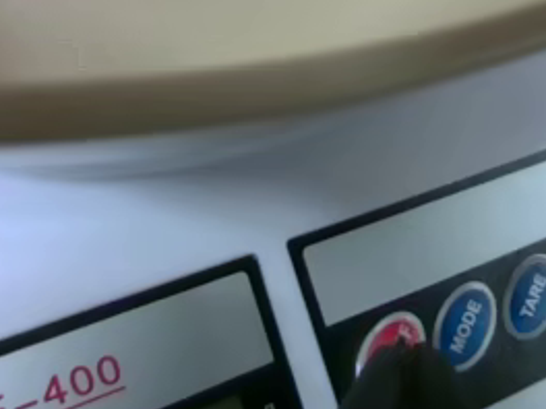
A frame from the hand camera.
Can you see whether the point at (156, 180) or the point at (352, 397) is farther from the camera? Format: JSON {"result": "point at (156, 180)"}
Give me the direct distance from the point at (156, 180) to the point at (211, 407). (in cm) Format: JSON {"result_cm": 4}
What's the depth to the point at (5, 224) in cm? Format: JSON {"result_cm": 11}
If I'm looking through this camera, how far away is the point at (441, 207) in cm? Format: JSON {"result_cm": 12}
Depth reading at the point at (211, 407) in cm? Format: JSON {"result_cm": 11}
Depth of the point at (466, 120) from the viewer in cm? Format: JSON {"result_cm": 12}
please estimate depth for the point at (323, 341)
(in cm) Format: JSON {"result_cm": 11}
